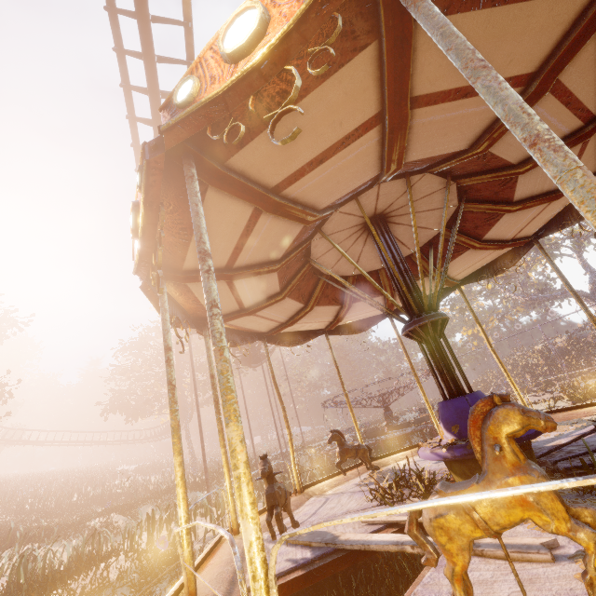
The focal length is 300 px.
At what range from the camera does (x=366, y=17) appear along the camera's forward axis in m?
2.06

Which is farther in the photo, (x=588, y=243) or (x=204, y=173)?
(x=588, y=243)

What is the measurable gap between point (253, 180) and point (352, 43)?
52.7 inches

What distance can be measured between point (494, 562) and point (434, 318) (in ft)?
9.23

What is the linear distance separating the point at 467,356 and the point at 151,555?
76.9 m

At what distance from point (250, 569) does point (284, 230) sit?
324 centimetres

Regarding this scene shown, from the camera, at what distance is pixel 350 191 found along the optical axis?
3.58m

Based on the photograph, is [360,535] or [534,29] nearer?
[534,29]

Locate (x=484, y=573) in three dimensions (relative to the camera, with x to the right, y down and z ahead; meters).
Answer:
(1.25, 1.84, 1.99)

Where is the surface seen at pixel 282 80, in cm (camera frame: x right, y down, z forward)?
(-12, -168, 230)

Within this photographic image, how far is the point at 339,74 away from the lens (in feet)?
7.55

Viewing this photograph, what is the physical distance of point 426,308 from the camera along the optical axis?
4469mm

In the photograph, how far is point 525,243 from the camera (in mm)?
6719

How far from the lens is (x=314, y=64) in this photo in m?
2.24

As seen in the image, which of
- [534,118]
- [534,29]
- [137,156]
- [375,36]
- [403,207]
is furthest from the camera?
[137,156]

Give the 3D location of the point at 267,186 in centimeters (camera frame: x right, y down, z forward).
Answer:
(-31, -115, 307)

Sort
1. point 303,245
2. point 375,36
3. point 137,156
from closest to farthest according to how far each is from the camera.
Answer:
point 375,36
point 303,245
point 137,156

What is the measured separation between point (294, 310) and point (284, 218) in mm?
3120

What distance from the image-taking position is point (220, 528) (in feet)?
5.82

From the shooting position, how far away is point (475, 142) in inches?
133

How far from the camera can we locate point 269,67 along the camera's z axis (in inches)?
75.7

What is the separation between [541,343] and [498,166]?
5019cm
